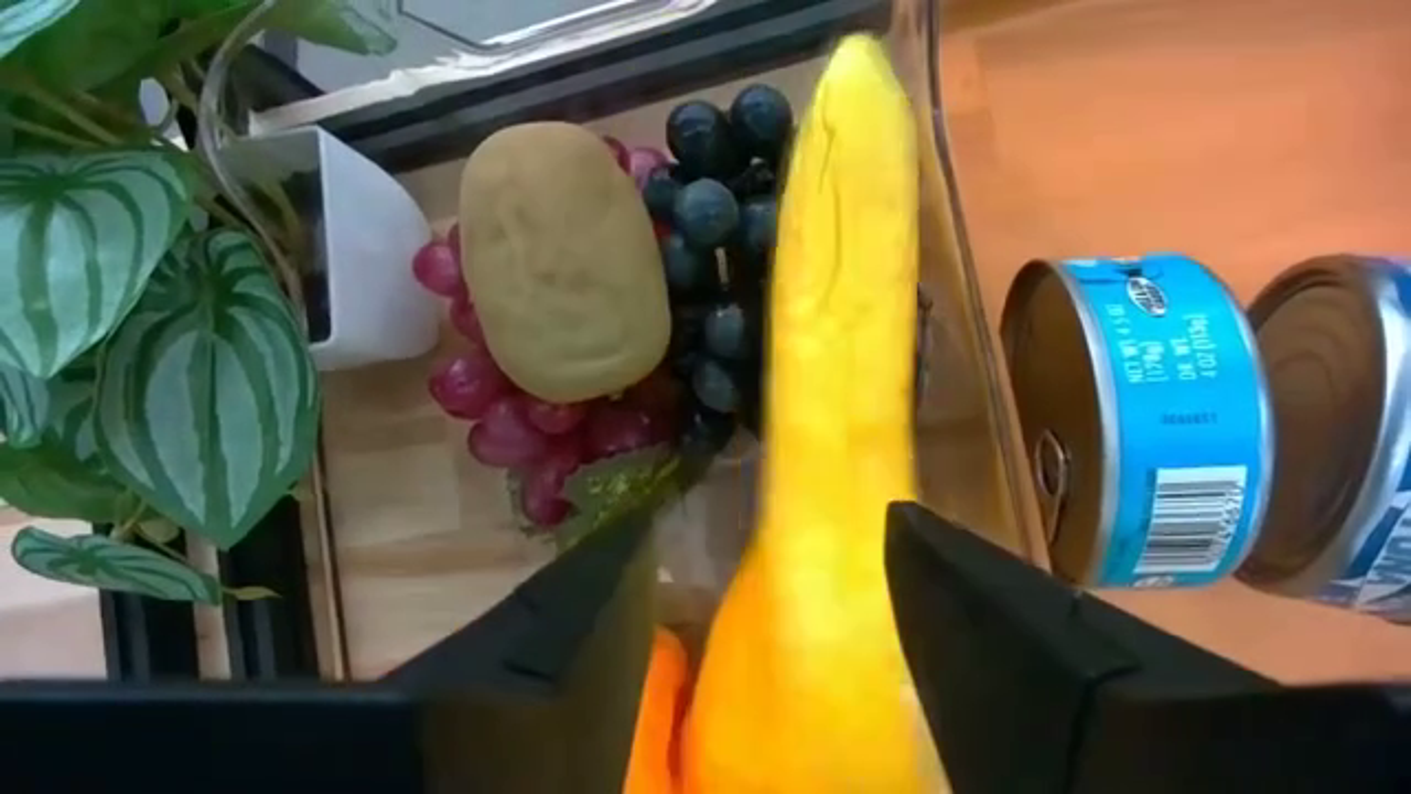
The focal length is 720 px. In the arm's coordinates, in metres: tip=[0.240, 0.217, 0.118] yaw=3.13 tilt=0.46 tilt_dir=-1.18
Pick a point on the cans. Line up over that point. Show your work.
Cans: at (1116, 420)
Spot straight below the gripper: (804, 502)
Gap right in the picture ≈ 0.065 m
Gap up in the picture ≈ 0.018 m
Picture right, in the arm's axes = (cos(yaw), sin(yaw)) = (cos(3.13), sin(3.13)) = (-1.000, 0.012)
Picture up, in the arm's axes = (-sin(yaw), cos(yaw)) = (-0.012, -1.000)
Move = gap right * picture right + gap up * picture up = 0.065 * (-1.000, 0.012) + 0.018 * (-0.012, -1.000) = (-0.065, -0.017) m
Target = tip + move = (0.240, 0.217) + (-0.065, -0.017) = (0.175, 0.200) m
Distance to move = sqrt((-0.065)^2 + (-0.017)^2) = 0.067 m
Lined up before moving (within 0.02 m)? 0.067 >= 0.02, so no
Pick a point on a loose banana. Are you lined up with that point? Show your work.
Loose banana: at (827, 442)
Spot straight below the gripper: (804, 502)
Gap right in the picture ≈ 0.006 m
Gap up in the picture ≈ 0.014 m
Picture right, in the arm's axes = (cos(yaw), sin(yaw)) = (cos(3.13), sin(3.13)) = (-1.000, 0.012)
Picture up, in the arm's axes = (-sin(yaw), cos(yaw)) = (-0.012, -1.000)
Move = gap right * picture right + gap up * picture up = 0.006 * (-1.000, 0.012) + 0.014 * (-0.012, -1.000) = (-0.006, -0.014) m
Target = tip + move = (0.240, 0.217) + (-0.006, -0.014) = (0.234, 0.203) m
Distance to move = sqrt((-0.006)^2 + (-0.014)^2) = 0.015 m
Lined up (within 0.02 m)? 0.015 < 0.02, so yes
